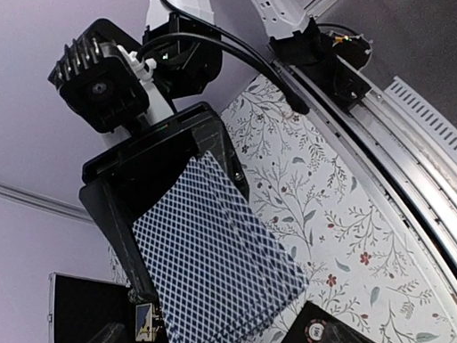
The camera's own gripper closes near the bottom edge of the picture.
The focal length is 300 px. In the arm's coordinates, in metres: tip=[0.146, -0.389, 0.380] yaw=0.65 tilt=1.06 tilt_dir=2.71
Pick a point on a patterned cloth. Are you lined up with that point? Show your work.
Patterned cloth: at (224, 277)
Going straight down, the gripper lands at: (397, 309)
Offset right in the picture ~ -0.021 m
Offset up in the picture ~ 0.027 m
Picture right, in the arm's axes = (cos(yaw), sin(yaw)) = (cos(0.65), sin(0.65)) = (0.796, 0.605)
Picture up, in the arm's axes = (-sin(yaw), cos(yaw)) = (-0.605, 0.796)
Move = offset right * picture right + offset up * picture up = -0.021 * (0.796, 0.605) + 0.027 * (-0.605, 0.796) = (-0.033, 0.009) m
New position = tip + move = (0.146, -0.389) + (-0.033, 0.009) = (0.113, -0.380) m
Distance to move = sqrt((-0.033)**2 + 0.009**2) = 0.034 m
Lined up (within 0.02 m)? 0.034 >= 0.02, so no
